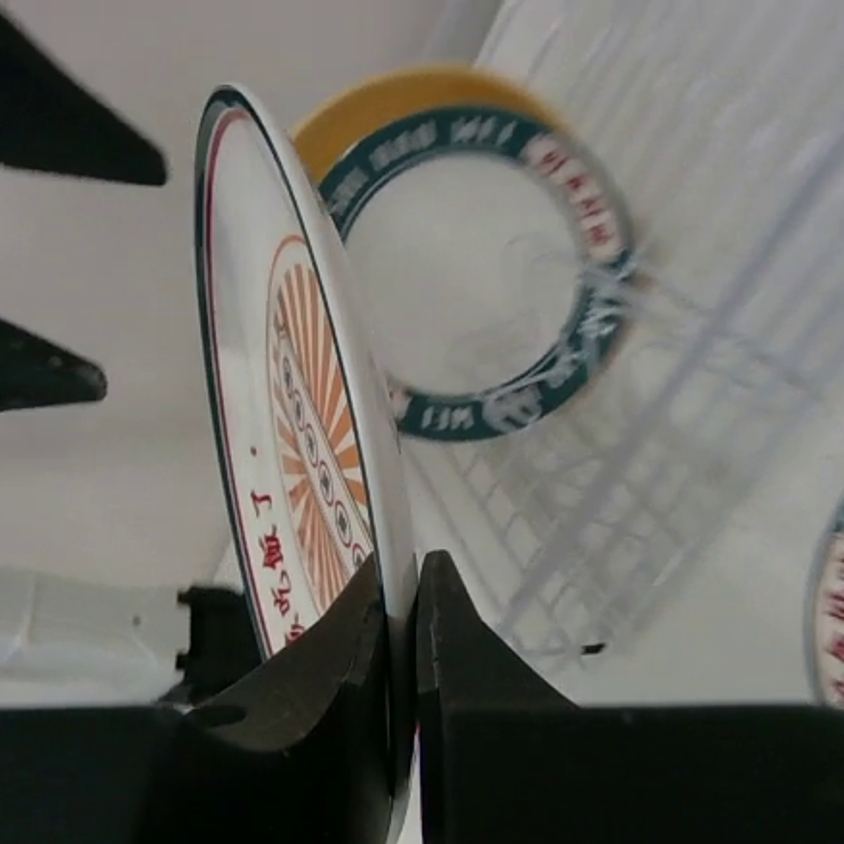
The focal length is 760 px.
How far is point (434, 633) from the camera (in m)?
0.10
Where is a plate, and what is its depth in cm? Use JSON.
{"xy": [455, 182], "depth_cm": 38.2}
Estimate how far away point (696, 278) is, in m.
0.40
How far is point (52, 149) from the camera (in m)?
0.26
